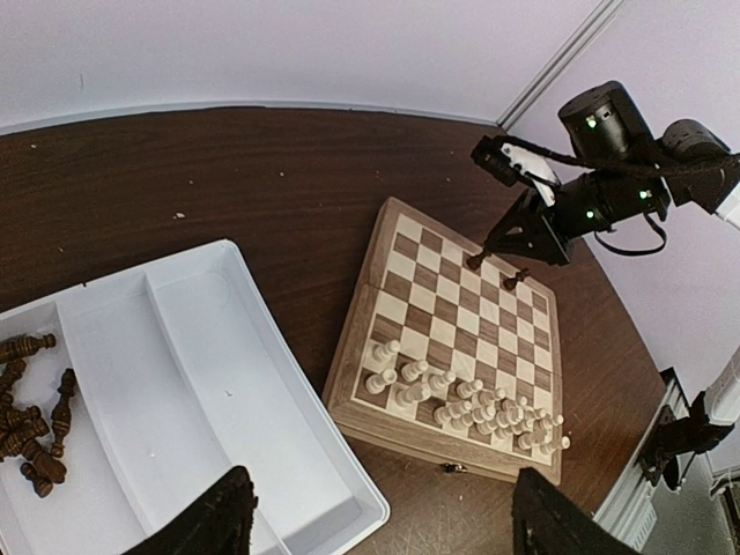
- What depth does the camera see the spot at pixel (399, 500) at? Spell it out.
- Thirty-two centimetres
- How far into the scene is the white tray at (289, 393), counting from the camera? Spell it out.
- Thirty-two centimetres
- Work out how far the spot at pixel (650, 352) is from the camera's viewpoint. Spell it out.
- Seventy-three centimetres
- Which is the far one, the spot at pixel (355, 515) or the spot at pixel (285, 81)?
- The spot at pixel (285, 81)
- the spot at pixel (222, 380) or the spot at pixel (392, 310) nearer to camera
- The spot at pixel (222, 380)
